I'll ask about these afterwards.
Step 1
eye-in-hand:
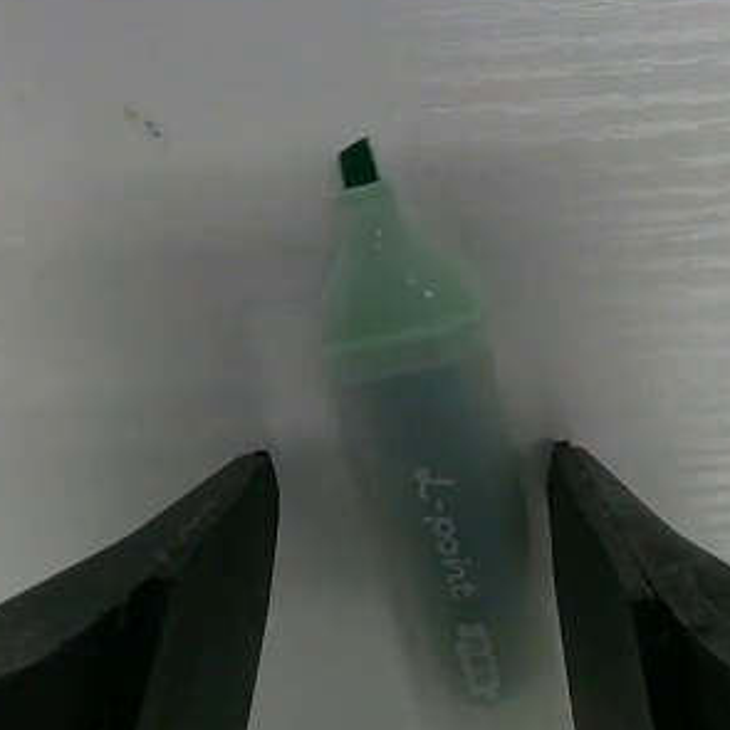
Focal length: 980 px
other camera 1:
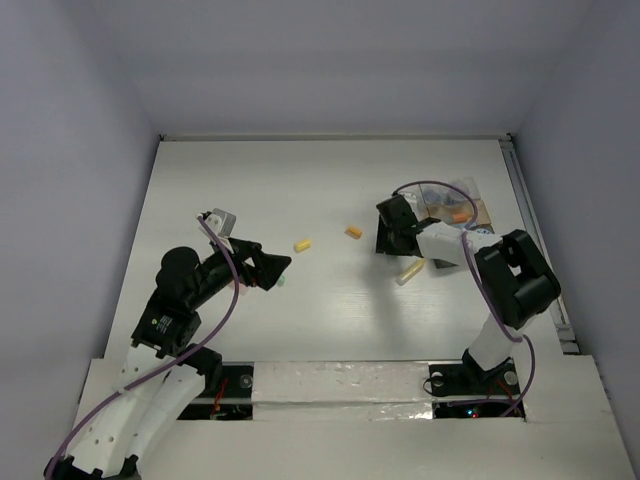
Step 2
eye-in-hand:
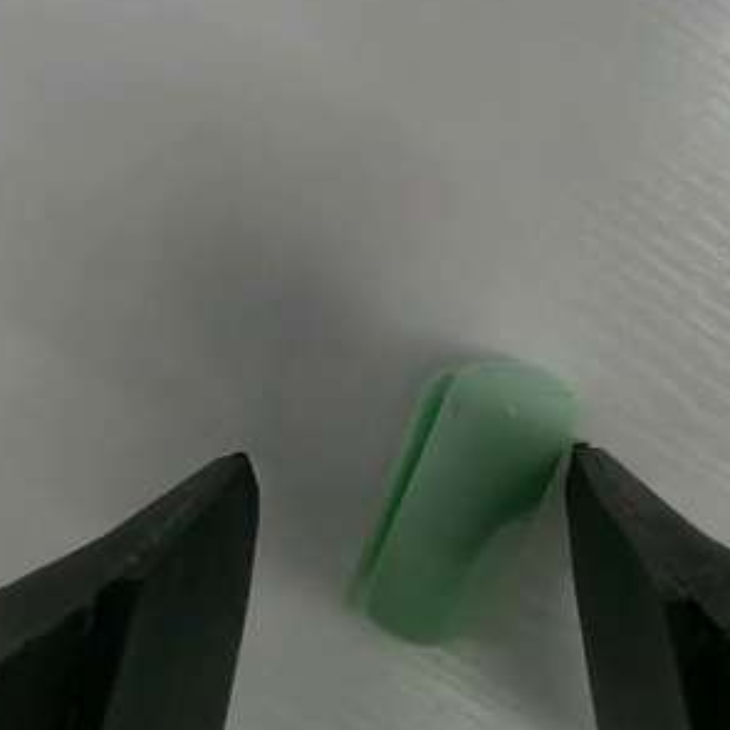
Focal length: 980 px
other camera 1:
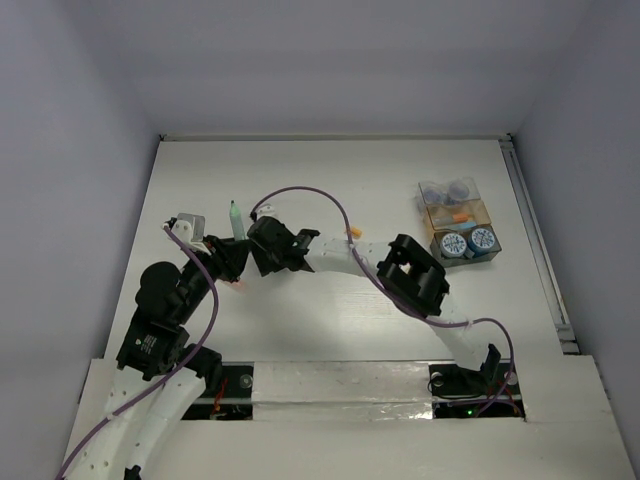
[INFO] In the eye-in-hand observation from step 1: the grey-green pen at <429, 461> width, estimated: 2.4 centimetres
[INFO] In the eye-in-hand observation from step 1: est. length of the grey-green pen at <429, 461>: 9.2 centimetres
